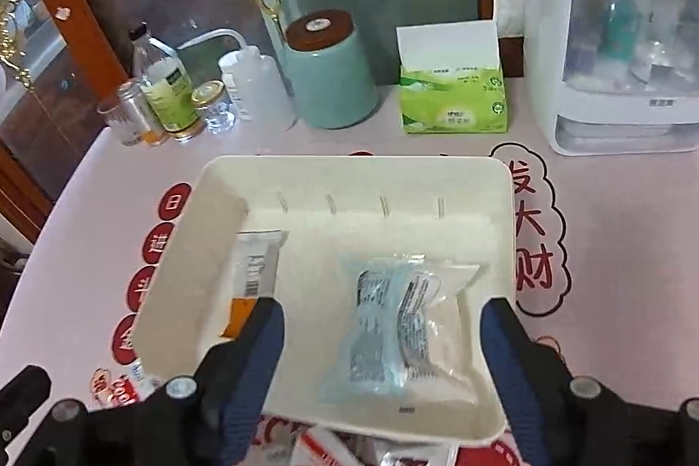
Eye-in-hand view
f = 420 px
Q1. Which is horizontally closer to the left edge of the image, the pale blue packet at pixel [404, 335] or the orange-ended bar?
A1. the orange-ended bar

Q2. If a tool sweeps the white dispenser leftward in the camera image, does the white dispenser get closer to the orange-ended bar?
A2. yes

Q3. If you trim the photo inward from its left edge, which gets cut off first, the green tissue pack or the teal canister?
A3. the teal canister

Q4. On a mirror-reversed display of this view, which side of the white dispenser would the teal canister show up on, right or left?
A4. right

